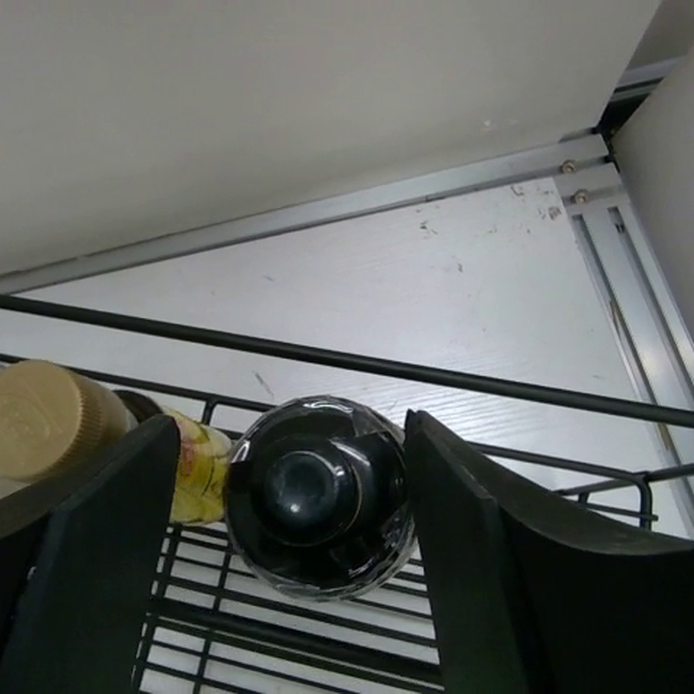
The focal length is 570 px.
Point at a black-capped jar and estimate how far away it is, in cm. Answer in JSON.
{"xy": [318, 521], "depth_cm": 13.0}
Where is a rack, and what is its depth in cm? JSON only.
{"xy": [258, 625], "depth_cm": 15.6}
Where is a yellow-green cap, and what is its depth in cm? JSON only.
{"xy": [39, 418], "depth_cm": 12.7}
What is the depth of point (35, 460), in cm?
12.4
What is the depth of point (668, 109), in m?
0.437
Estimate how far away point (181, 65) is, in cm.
33.6
